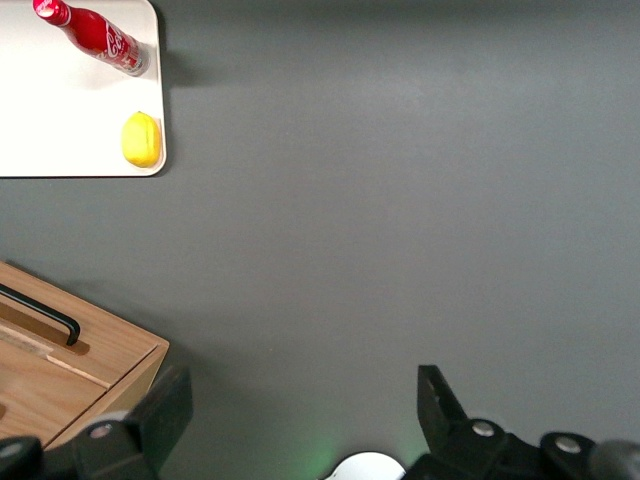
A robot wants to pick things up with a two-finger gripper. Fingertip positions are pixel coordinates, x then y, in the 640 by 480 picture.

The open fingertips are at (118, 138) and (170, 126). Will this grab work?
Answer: Yes

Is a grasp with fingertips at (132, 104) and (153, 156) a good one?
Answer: No

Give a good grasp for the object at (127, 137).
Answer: [[118, 138], [172, 140]]

